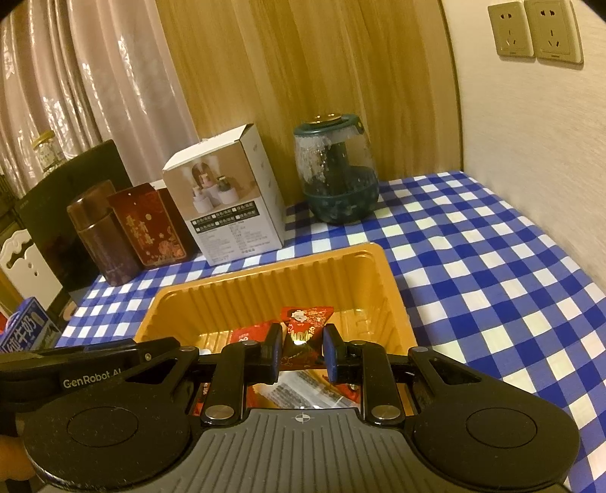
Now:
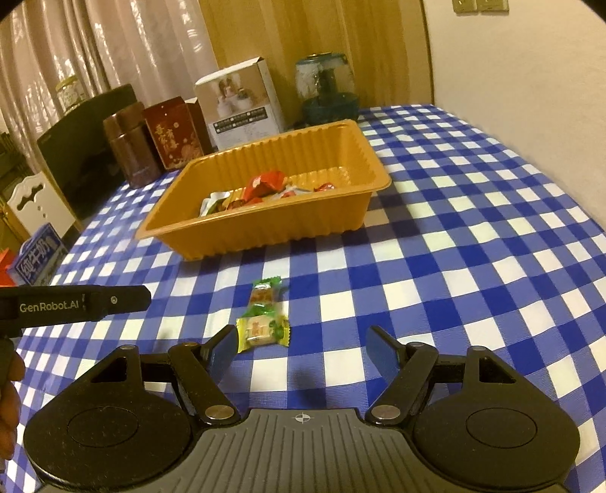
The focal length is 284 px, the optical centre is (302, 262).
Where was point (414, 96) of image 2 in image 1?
[441, 159]
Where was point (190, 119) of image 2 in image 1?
[164, 210]
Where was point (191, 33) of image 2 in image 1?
hidden
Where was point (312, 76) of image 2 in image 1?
[316, 153]
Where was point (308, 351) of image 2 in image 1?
out of view
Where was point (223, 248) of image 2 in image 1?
hidden
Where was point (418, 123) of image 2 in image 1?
[453, 206]
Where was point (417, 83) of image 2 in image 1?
[445, 143]
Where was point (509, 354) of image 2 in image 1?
out of view
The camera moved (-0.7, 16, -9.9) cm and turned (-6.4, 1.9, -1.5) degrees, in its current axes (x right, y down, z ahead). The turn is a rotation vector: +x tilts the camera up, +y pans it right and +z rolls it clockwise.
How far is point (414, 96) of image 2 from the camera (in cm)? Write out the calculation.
Match in image 1: (441, 159)
Lens distortion: too large to triangulate
Estimated depth: about 58.9 cm
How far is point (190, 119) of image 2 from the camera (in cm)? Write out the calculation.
Match in image 1: (164, 210)
Lens distortion: too large to triangulate
Estimated depth: about 51.1 cm
